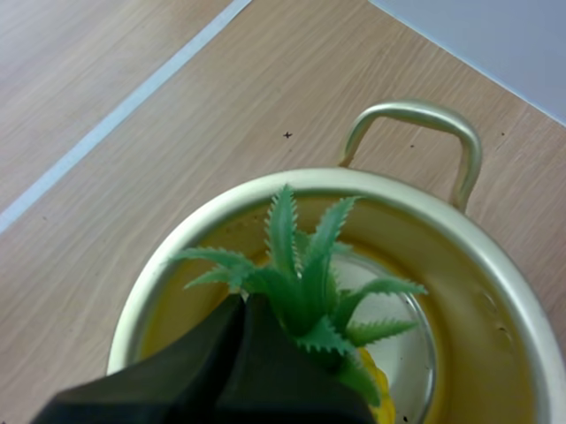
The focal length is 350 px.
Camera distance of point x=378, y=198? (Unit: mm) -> Approximately 138 millimeters.
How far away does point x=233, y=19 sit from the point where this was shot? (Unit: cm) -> Point x=233, y=19 sits about 25.8 centimeters away.
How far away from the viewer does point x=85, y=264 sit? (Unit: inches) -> Roughly 8.6 inches from the viewpoint.
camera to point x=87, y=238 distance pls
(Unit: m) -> I'd estimate 0.224 meters.
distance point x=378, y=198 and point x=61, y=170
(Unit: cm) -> About 22.1 centimeters.
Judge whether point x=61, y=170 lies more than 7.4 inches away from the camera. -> Yes.
